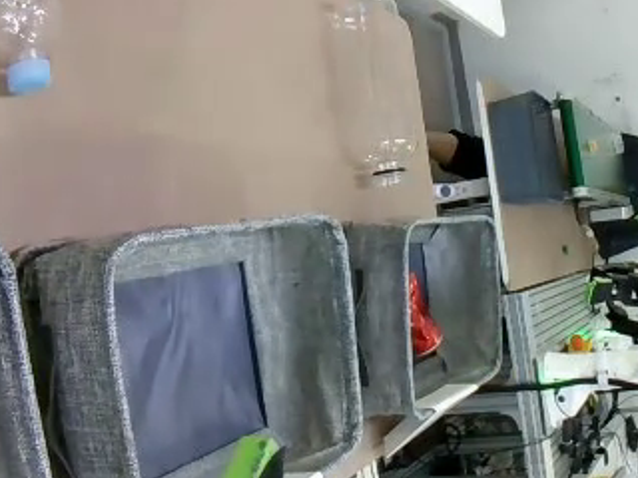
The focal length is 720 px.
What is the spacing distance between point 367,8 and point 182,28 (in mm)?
404

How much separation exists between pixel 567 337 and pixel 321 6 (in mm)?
1945

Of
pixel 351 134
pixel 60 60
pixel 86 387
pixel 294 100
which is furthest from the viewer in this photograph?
pixel 351 134

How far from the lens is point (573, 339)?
8.264 ft

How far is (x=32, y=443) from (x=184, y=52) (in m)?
0.406

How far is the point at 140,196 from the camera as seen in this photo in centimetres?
59.0

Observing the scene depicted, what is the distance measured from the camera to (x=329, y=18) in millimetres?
891

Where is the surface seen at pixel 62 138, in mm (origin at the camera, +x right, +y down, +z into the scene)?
(-197, -77, 527)

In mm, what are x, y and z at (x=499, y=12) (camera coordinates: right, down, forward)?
(384, -503, 1507)

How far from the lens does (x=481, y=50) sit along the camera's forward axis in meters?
3.634

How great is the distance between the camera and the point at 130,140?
0.587 metres

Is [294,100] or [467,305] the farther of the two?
[467,305]

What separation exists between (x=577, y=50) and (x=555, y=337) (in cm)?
172.8

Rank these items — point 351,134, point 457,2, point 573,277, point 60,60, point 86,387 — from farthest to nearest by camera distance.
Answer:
point 573,277
point 457,2
point 351,134
point 60,60
point 86,387

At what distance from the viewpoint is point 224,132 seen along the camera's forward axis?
27.18 inches

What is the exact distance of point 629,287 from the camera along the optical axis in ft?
2.343

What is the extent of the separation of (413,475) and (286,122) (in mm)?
1844

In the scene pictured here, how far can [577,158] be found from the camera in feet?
6.895

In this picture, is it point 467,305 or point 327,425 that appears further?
point 467,305

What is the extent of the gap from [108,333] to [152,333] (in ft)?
0.522

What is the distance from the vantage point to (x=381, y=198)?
0.940m

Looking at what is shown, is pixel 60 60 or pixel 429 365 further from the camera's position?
pixel 429 365

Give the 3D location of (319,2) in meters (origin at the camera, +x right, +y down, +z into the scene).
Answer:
(-0.005, -0.294, 0.873)
